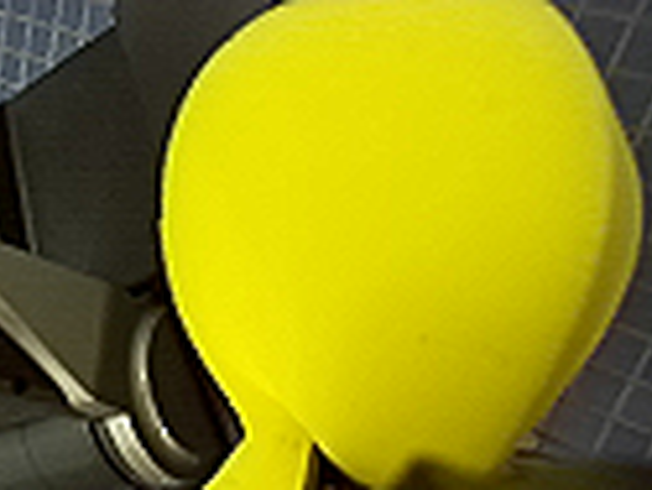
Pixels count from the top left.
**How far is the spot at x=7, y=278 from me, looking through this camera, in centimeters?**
It's about 22.2cm away.

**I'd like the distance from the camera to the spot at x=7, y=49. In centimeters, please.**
Around 69.1cm.

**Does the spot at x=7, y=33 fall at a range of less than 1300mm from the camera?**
yes

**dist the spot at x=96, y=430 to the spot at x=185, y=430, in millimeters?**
Roughly 50mm.

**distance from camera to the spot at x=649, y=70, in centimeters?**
Its depth is about 52.5cm.

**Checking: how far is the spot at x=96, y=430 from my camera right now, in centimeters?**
Maybe 24.4cm.

